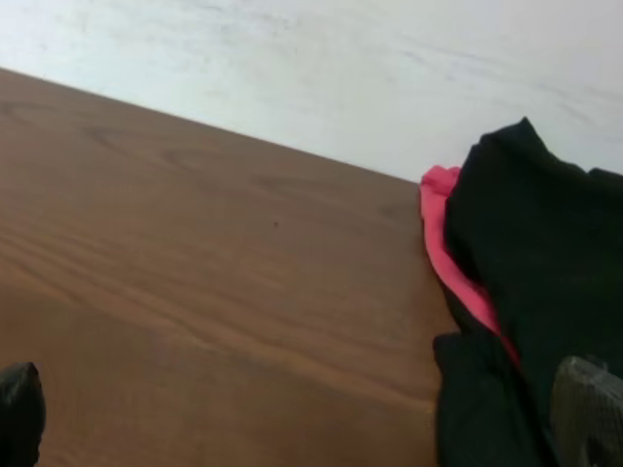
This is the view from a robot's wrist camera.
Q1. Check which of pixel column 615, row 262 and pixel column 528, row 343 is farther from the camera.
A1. It would be pixel column 615, row 262.

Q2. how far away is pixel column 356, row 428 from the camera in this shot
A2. 0.306 metres or so.

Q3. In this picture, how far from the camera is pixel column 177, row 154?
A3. Approximately 0.543 metres.

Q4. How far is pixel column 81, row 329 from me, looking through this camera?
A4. I'd say 0.319 metres.

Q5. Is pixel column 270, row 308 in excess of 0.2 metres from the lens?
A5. Yes.

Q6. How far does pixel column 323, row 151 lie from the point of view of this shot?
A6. I'd say 0.621 metres.

